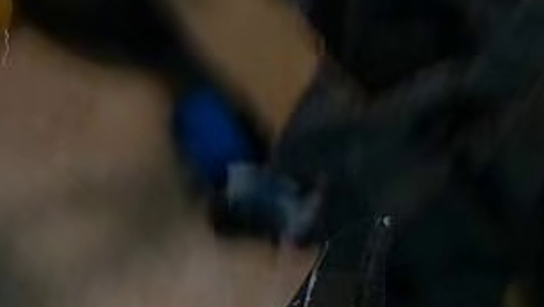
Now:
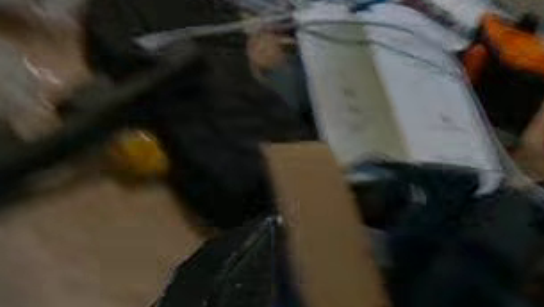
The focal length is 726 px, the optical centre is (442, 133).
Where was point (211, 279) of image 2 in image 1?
on the gripper
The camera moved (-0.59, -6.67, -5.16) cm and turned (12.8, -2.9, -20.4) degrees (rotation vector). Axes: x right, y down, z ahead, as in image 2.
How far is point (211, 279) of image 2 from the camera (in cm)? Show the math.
Match in image 1: it moves with the camera, so can't triangulate
Depth by eye: about 8.6 cm
